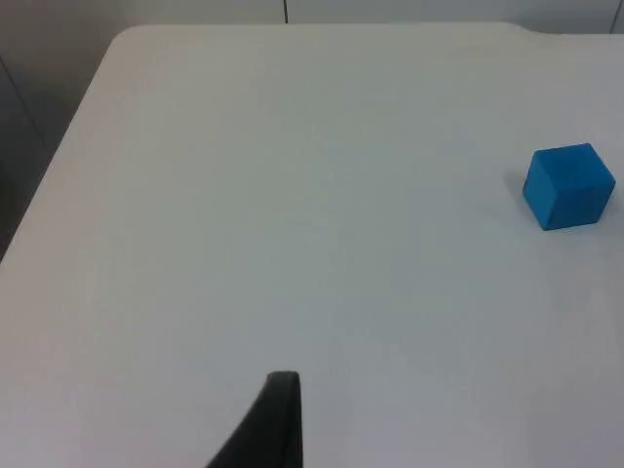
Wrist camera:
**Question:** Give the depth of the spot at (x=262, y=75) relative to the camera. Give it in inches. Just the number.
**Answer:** 27.0

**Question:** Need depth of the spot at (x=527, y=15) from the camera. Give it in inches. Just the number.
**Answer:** 28.8

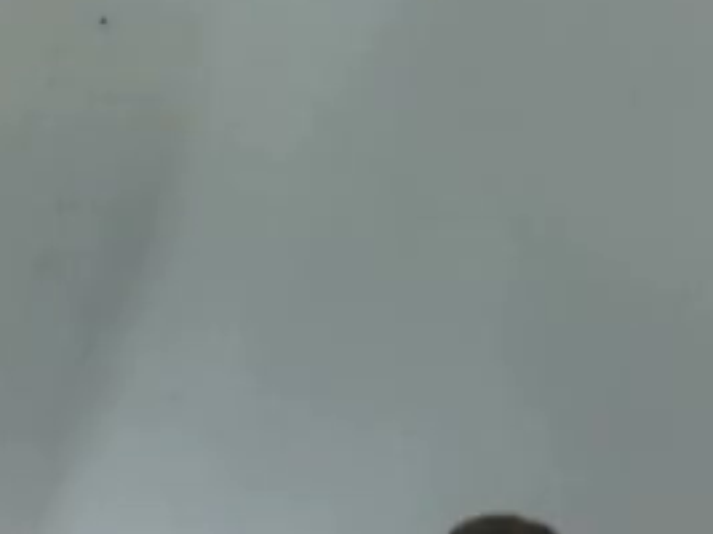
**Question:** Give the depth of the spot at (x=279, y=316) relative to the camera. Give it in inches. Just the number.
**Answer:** 8.4

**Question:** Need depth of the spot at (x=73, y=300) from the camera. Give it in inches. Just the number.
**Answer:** 8.3

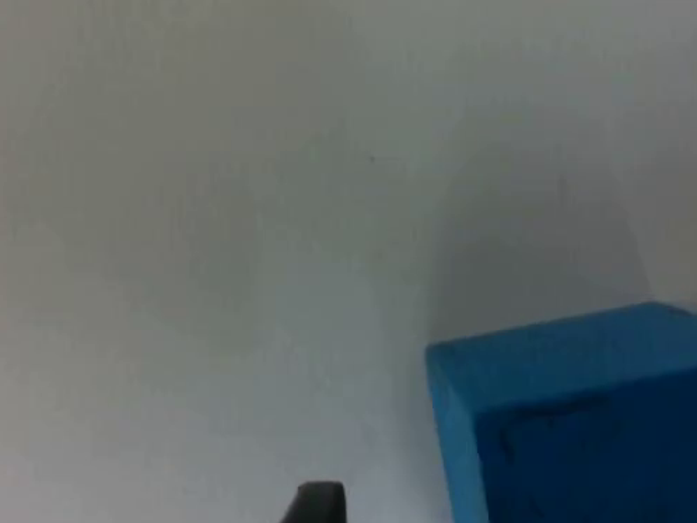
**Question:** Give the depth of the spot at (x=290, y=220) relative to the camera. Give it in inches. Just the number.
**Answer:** 7.0

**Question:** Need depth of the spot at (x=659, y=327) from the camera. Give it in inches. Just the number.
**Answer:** 6.1

